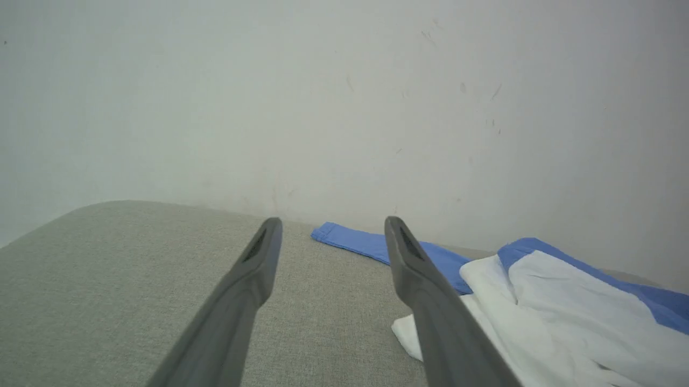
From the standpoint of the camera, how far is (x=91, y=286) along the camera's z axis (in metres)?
0.254

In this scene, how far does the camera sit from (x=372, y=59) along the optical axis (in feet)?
1.508

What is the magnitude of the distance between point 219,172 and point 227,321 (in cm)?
54.8

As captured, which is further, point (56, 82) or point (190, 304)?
point (56, 82)

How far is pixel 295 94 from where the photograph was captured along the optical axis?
1.597ft

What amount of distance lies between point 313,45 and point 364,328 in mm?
437

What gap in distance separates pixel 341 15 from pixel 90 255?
0.485 metres

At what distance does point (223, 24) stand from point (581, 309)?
609mm

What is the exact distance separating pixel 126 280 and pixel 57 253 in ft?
0.362

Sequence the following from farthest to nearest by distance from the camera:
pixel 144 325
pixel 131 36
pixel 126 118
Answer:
pixel 126 118, pixel 131 36, pixel 144 325

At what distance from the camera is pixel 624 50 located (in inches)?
17.19

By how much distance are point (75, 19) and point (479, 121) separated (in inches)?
29.64

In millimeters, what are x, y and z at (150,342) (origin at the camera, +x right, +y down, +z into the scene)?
(-155, 126, 211)

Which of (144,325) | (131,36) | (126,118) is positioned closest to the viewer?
(144,325)

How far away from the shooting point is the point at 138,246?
321 millimetres

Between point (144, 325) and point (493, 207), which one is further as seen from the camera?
point (493, 207)

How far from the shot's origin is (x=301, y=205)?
58.5 cm

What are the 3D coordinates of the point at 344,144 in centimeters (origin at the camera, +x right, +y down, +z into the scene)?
(0.7, -8.7, 52.6)

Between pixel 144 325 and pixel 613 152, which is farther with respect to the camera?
pixel 613 152

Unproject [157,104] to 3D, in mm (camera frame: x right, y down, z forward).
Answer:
(-350, -163, 498)

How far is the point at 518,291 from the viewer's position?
261mm

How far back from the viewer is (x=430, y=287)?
0.071 metres

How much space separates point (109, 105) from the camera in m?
0.499
